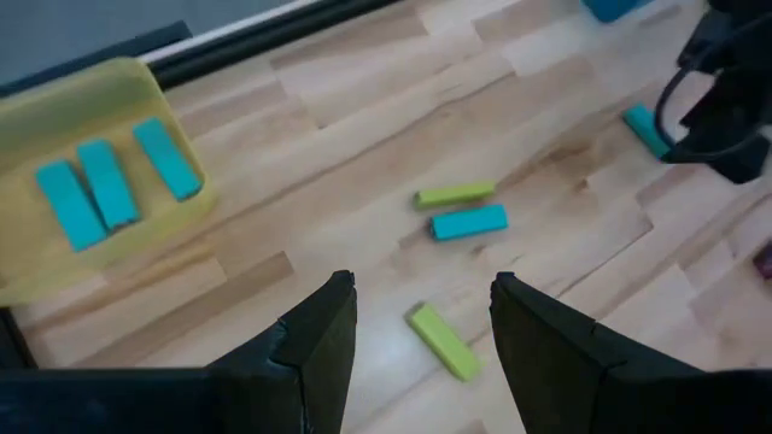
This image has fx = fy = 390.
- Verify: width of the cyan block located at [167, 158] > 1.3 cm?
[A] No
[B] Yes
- [B]
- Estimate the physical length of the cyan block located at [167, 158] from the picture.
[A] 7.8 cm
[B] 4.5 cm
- [A]
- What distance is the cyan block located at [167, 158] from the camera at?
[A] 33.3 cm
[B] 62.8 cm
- [A]
